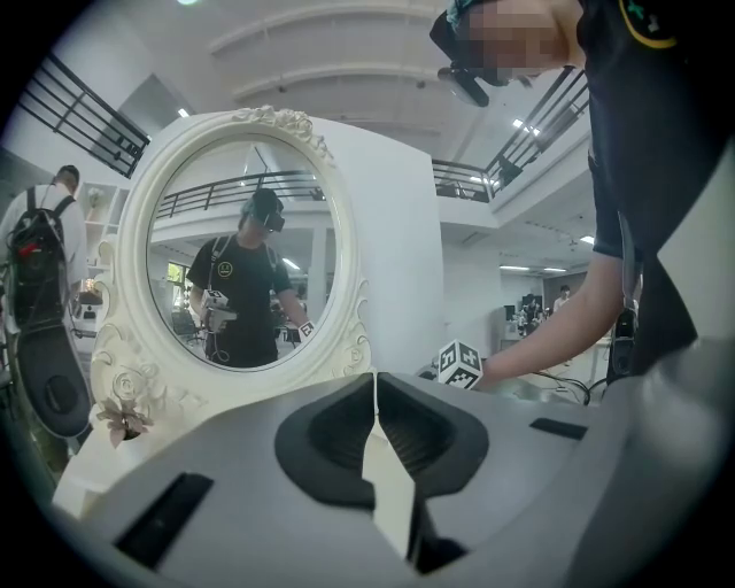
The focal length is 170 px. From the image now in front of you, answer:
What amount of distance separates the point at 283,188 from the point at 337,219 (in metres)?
0.178

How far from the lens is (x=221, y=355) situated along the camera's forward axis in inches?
10.85

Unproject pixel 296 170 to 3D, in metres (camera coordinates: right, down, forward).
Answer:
(-0.202, -0.341, 0.407)

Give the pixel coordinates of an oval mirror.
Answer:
(237, 264)

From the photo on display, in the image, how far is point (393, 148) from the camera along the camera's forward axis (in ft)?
2.874

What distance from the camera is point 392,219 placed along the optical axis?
811 mm

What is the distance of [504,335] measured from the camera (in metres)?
3.409

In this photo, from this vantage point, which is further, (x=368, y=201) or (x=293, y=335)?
(x=368, y=201)

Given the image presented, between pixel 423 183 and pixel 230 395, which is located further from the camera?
pixel 423 183

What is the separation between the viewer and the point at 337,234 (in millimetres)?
505

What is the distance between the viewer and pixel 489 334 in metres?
3.593

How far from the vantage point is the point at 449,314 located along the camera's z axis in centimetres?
354.2

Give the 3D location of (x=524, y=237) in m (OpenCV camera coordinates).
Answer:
(3.532, -1.251, 3.077)

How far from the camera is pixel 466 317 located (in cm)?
356.5

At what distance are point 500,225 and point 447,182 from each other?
128.1cm

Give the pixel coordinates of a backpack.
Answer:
(46, 241)

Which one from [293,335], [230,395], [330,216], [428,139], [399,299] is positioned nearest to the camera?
[230,395]

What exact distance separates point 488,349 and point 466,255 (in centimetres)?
231.6

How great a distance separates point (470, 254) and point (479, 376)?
4.127 metres
